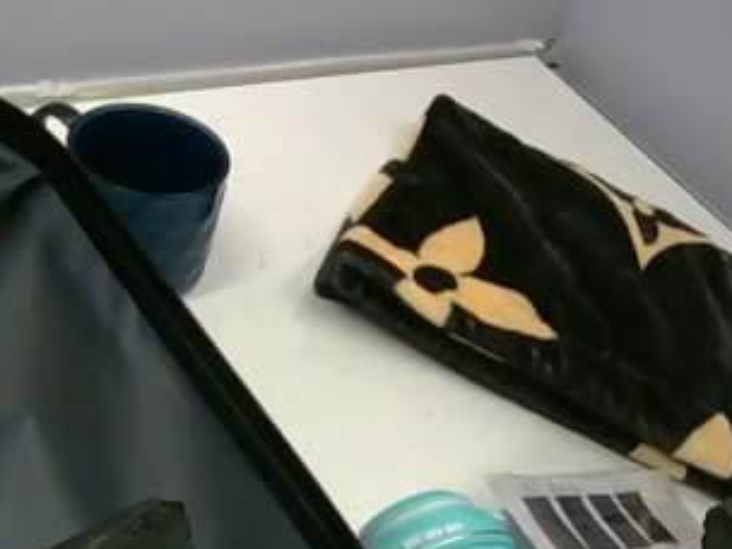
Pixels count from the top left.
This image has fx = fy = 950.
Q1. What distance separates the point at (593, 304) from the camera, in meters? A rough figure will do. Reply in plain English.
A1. Along the camera's viewing axis, the point at (593, 304) is 0.64 m out.

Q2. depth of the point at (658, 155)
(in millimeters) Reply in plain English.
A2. The point at (658, 155) appears at a camera distance of 966 mm.

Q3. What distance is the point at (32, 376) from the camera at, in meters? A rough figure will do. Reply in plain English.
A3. Seen from the camera, the point at (32, 376) lies at a depth of 0.47 m.

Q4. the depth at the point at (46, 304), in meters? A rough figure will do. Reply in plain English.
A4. From the viewpoint of this photo, the point at (46, 304) is 0.47 m away.

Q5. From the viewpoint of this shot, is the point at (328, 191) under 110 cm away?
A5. yes

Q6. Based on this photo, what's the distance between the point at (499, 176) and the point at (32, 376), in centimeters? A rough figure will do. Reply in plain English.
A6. The distance of the point at (499, 176) from the point at (32, 376) is about 38 cm.

